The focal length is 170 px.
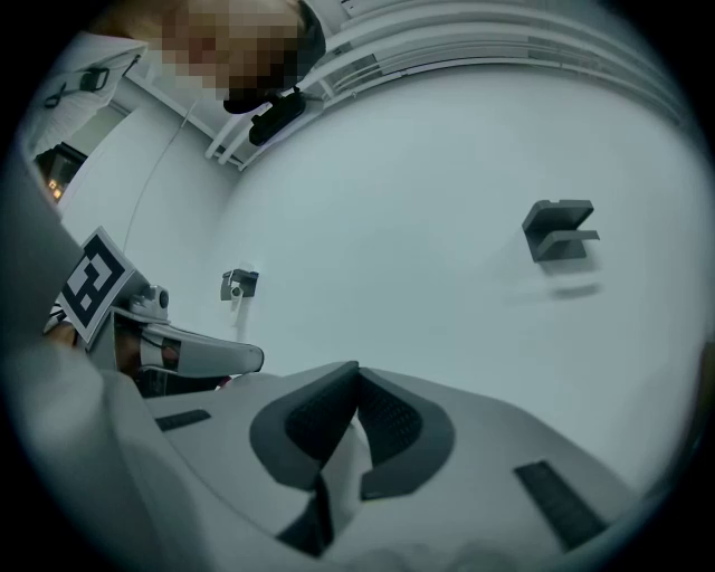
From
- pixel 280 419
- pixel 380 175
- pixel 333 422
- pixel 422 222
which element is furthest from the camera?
pixel 380 175

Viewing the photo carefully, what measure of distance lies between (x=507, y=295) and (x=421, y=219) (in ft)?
0.909

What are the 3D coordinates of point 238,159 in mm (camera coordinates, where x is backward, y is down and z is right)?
(-1463, -1442, -1419)

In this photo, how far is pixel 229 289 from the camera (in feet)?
2.019

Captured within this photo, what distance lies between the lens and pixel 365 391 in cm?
8.7

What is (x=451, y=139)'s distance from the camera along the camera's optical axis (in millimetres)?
446

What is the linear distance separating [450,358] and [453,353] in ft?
0.034

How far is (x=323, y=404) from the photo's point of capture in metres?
0.067

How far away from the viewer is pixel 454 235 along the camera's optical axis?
368 millimetres

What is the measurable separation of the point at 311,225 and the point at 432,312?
1.709 feet

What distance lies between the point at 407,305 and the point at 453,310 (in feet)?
0.332

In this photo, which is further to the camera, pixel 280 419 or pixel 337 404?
pixel 337 404

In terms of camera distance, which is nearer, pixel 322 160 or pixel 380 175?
pixel 380 175

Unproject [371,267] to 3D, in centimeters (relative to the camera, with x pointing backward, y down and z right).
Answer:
(-44.6, -3.7, 3.4)

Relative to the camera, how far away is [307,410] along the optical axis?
0.057 metres

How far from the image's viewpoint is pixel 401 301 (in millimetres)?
383

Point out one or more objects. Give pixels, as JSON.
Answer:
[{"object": "dark bracket", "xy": [558, 231]}]

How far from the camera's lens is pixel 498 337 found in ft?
0.879
